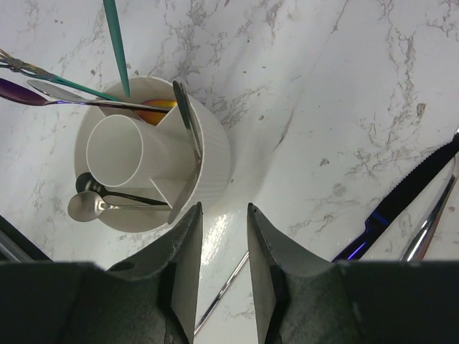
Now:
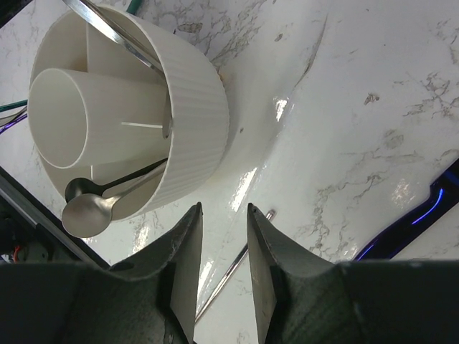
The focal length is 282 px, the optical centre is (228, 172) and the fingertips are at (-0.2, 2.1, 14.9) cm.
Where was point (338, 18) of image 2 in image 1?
[301, 110]
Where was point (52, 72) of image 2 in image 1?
[119, 117]
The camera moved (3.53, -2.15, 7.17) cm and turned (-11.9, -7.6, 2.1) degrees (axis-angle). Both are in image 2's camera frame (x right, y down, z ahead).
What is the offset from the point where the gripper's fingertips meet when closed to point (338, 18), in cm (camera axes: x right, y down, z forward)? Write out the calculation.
Match in image 1: (301, 110)
Lens distortion: small
Corrected for the turn = (301, 110) rotated by (11.9, 7.6, -2.1) degrees = (346, 36)
Parallax in y = 36 − 18 = 18 px
Pixels from centre = 36 − 172 = -136 px
Depth = (focal length × move down − pixels from centre × move ahead) ÷ parallax = (282 × (-2.15) − (-136) × 7.17) ÷ 18 = (-606.3 − (-975.12)) ÷ 18 = 368.82 ÷ 18 = 20.5 cm
Right of the camera ≈ 8.2 cm
Down from the camera ≈ -11.3 cm
From the fingertips = (right, down, depth) − fingertips = (8.2, -11.3, 20.5) − (-0.2, 2.1, 14.9) = (8.4, -13.4, 5.6) cm
Between the fingers? no
